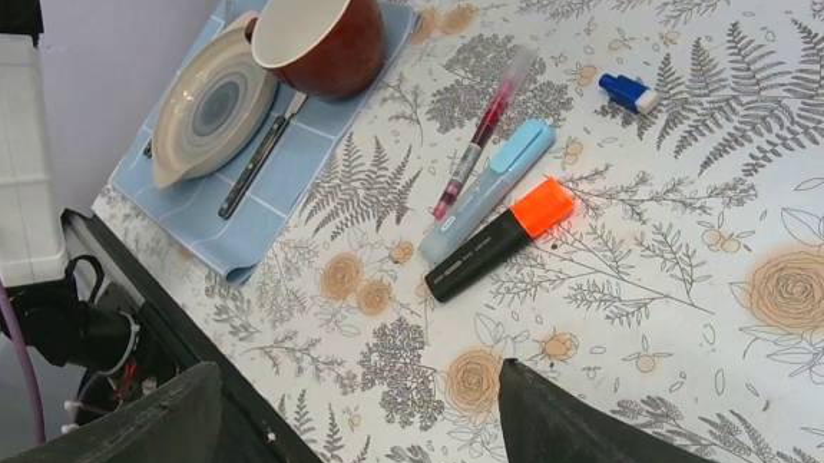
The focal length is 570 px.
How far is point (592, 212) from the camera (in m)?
0.343
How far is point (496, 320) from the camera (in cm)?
35.5
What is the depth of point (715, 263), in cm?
29.4
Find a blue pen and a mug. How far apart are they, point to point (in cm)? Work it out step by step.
Blue pen: pixel (535, 135), depth ~ 36.7 cm
Mug: pixel (300, 30), depth ~ 49.5 cm
Gap in the image plane ~ 21.4 cm
Depth gap = 49.5 - 36.7 = 12.8 cm
Straight-line distance = sqrt(gap in the image plane**2 + depth gap**2) = sqrt(21.4**2 + 12.8**2) = 24.9 cm
